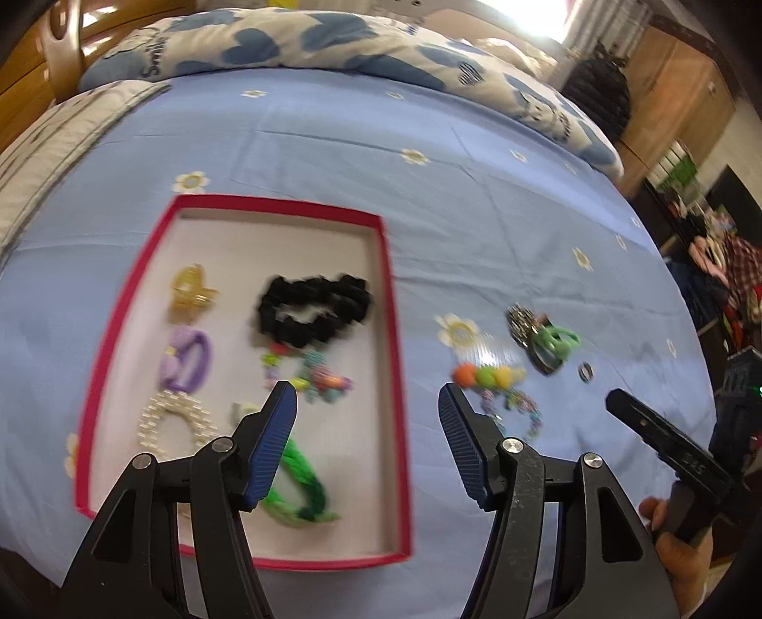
Which is more close to camera, the purple clip or the red-rimmed box? The purple clip is closer to the camera.
Can you estimate how long the black scrunchie is? No need to be exact. Estimated 8 cm.
